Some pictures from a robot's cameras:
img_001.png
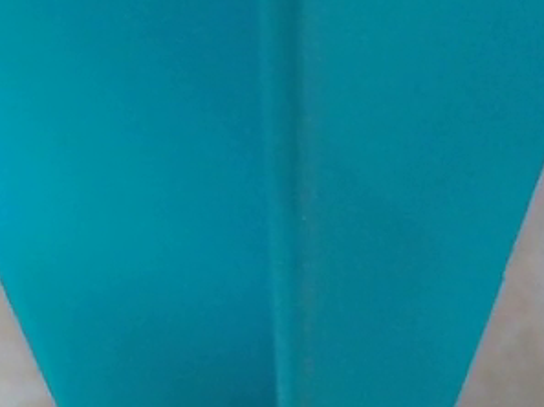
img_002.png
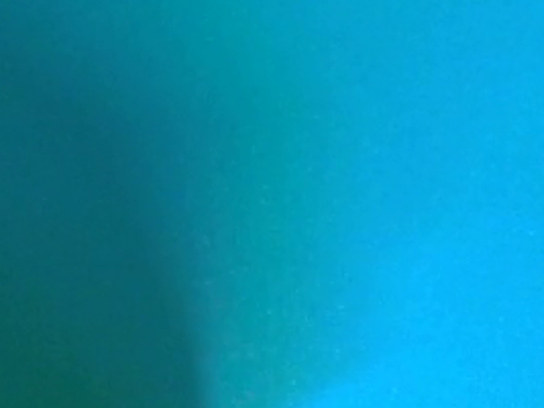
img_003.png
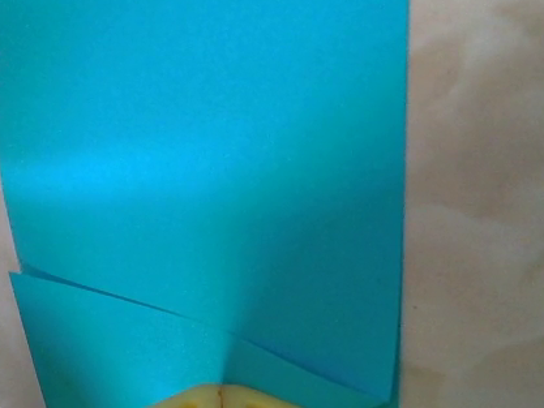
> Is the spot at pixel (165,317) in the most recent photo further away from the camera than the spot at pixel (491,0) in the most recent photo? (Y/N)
Y.
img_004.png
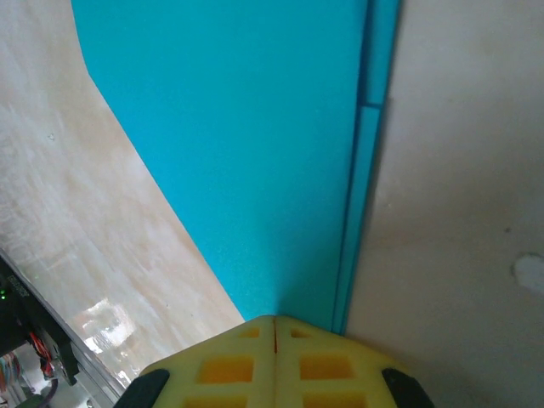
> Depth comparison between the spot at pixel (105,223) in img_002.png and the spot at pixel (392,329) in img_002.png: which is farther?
spot at pixel (392,329) in img_002.png
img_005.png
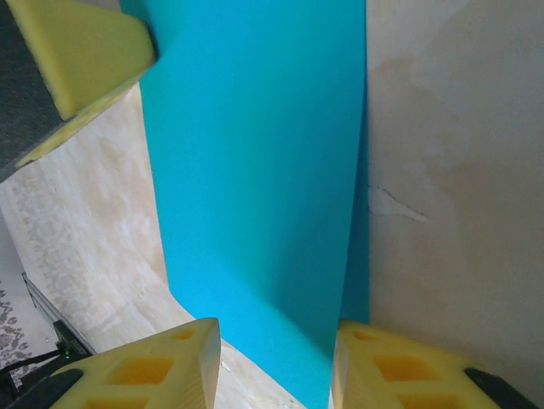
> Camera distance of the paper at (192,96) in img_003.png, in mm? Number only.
82
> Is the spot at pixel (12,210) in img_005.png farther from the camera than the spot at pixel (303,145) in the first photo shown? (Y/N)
Y.
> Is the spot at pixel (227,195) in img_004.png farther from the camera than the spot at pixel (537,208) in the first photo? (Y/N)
N.
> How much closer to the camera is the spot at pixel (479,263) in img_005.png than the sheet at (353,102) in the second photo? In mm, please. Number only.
27
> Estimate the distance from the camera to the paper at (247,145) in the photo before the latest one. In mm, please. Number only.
79
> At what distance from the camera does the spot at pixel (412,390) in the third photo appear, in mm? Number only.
70
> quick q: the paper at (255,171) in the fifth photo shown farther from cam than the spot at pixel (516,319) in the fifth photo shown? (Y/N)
Y.
